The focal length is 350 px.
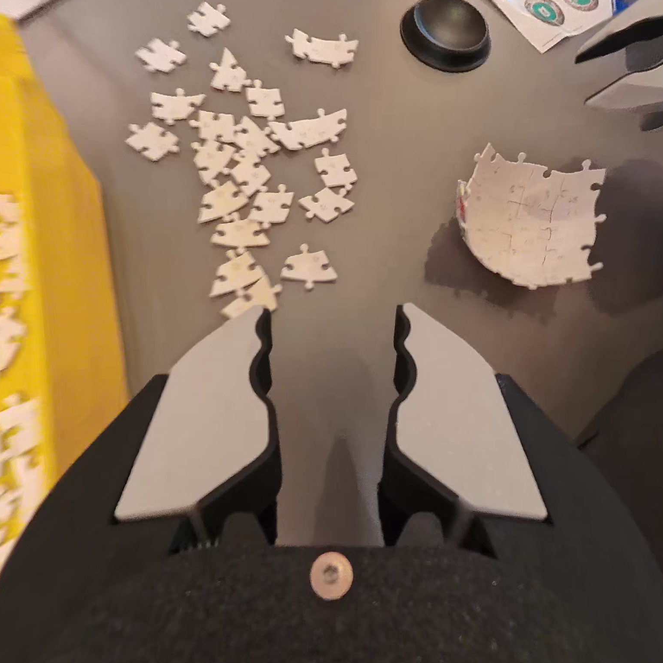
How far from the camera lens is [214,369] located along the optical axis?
93mm

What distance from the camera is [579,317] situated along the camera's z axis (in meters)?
0.273

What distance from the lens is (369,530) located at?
21.6cm

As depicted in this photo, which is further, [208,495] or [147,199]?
[147,199]

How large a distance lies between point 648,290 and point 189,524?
37.5 centimetres

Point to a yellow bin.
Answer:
(12, 134)

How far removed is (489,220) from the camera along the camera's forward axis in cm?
28.3

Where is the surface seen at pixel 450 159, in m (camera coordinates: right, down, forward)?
(0.104, -0.148, 0.301)

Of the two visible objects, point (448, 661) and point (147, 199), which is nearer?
point (448, 661)

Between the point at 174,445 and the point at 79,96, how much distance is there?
334mm

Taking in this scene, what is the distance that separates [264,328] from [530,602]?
0.094 meters

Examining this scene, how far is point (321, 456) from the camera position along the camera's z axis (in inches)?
8.88

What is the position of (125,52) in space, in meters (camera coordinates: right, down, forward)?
(-0.171, -0.231, 0.294)

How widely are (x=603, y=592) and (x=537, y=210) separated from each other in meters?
0.296

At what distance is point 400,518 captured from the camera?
219 mm

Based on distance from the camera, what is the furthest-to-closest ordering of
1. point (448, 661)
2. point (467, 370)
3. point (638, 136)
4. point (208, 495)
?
1. point (638, 136)
2. point (467, 370)
3. point (208, 495)
4. point (448, 661)

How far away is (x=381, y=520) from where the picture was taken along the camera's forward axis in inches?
8.60

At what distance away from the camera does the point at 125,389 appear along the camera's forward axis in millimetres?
223
